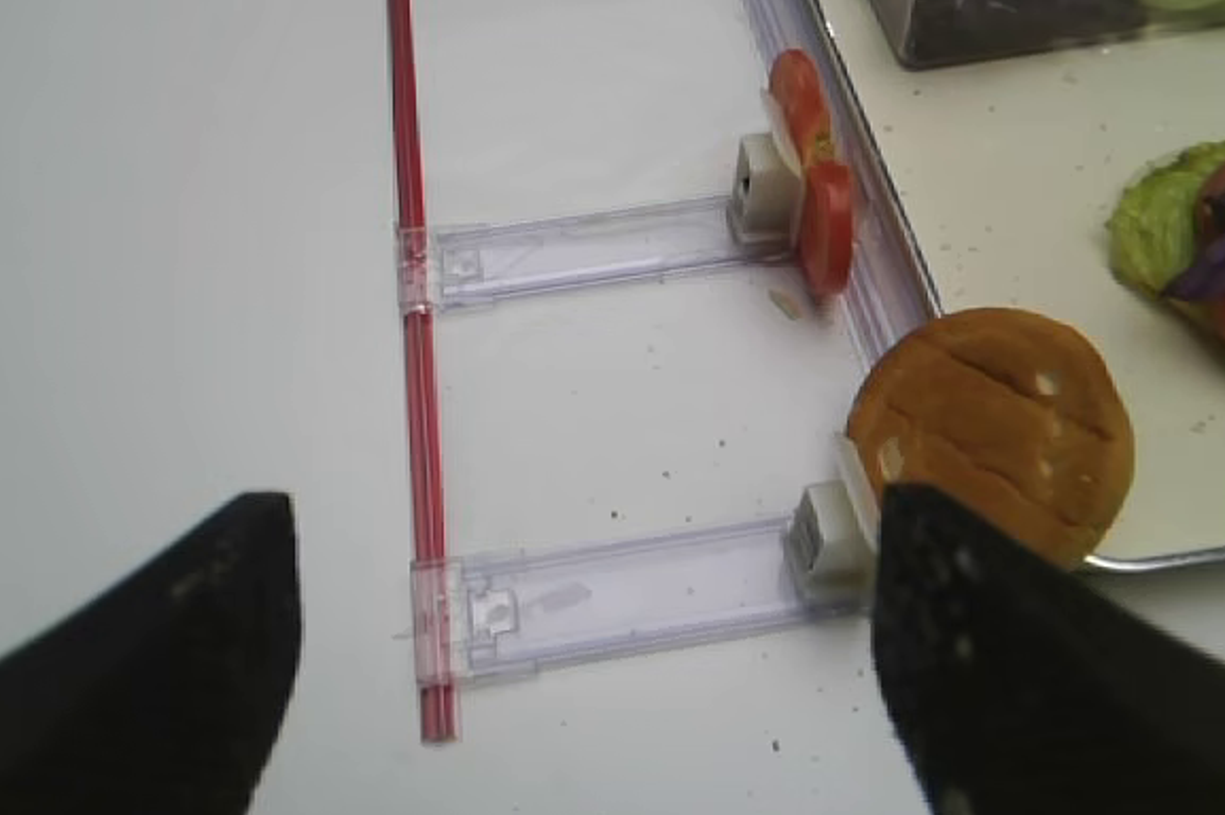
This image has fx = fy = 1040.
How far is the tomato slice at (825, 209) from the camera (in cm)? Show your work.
True size: about 4.7 cm
Opposite edges: (825, 160), (825, 296)
Apparent size = 296 - 160 = 136 px
Depth = focal length * true size / apparent size = 1040 * 4.7 / 136 = 35.9 cm
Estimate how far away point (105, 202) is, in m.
0.44
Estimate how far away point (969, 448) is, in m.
0.30
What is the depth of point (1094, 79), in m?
0.44
